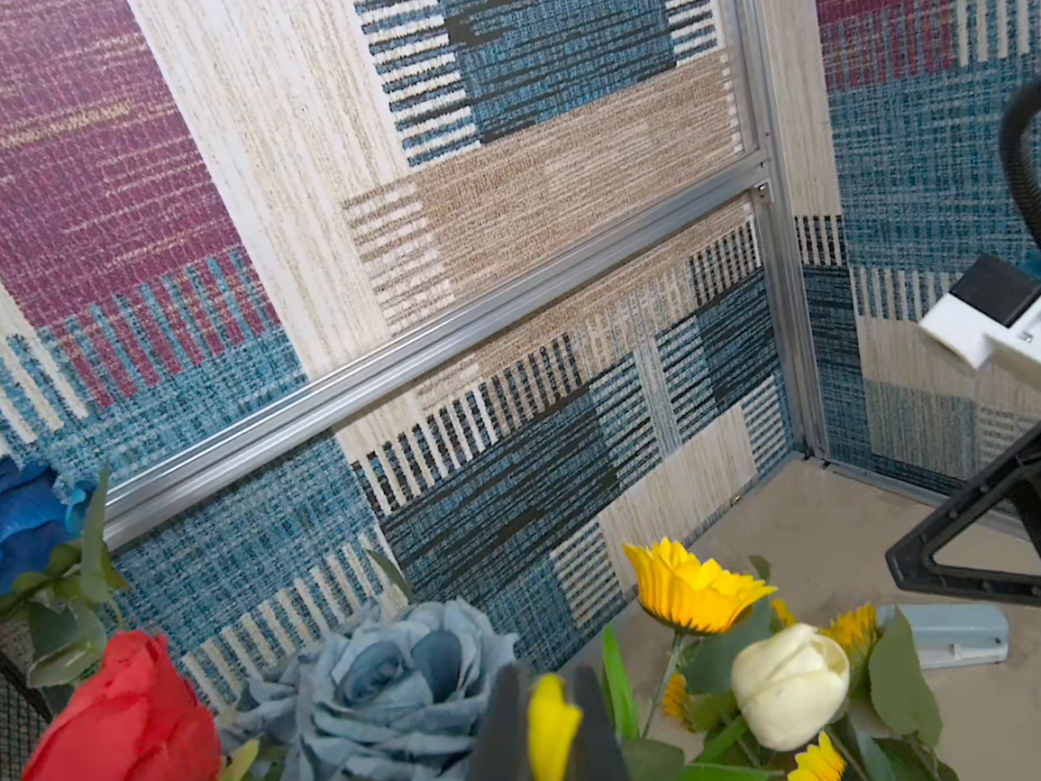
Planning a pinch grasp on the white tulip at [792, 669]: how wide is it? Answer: 4.4 cm.
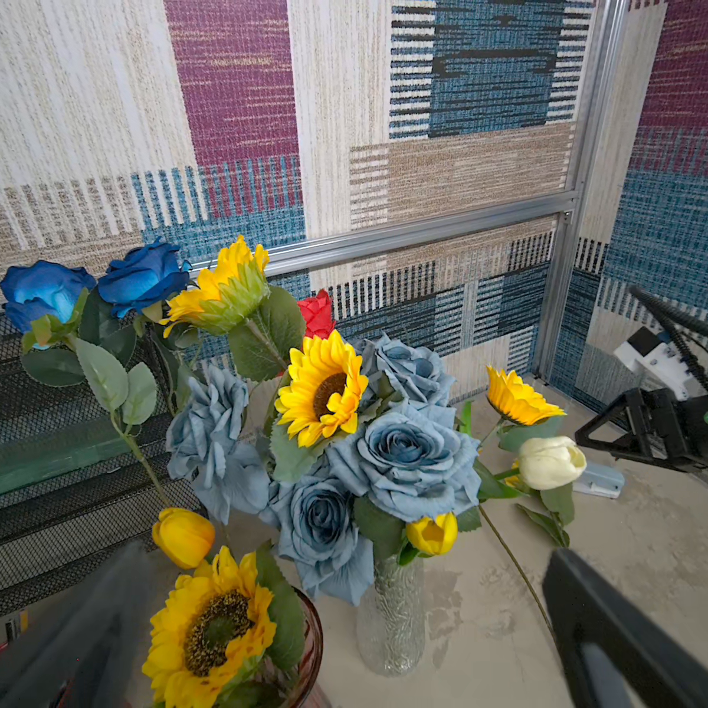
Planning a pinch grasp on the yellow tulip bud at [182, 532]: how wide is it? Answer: 4.1 cm.
